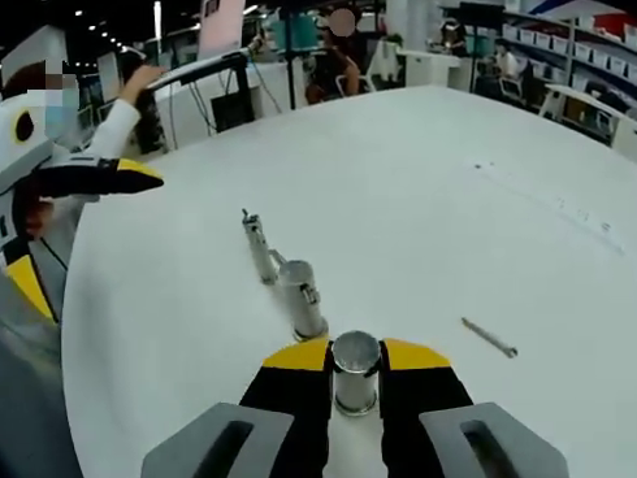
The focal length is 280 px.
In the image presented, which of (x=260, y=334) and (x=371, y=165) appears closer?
(x=260, y=334)

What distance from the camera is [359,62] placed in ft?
6.696

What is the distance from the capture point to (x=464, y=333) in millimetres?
171

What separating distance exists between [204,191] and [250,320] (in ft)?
0.756

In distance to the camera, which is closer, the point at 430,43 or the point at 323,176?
the point at 323,176

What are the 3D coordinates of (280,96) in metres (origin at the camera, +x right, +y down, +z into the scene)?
(-0.316, -1.090, 1.909)

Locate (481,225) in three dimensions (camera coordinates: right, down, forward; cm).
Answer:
(17.3, -1.2, 25.6)

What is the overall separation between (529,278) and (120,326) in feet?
1.232

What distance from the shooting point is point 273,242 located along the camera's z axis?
0.881ft

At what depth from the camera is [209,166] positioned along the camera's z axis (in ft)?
1.385

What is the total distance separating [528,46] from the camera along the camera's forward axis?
2.854 metres

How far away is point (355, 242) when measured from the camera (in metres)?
0.257

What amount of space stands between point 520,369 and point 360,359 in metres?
0.134

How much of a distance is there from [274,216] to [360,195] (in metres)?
0.102

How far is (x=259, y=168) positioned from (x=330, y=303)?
0.265 metres

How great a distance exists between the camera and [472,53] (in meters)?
2.655

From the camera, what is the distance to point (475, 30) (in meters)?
2.416

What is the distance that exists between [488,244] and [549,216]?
12.5cm

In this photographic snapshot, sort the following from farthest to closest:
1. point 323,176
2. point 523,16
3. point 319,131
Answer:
1. point 523,16
2. point 319,131
3. point 323,176

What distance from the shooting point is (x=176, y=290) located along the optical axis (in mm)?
228

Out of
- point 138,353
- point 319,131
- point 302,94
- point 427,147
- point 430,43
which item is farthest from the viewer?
point 430,43

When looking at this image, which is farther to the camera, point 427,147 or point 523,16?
point 523,16

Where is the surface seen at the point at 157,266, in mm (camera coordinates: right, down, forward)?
(-169, 32, 252)
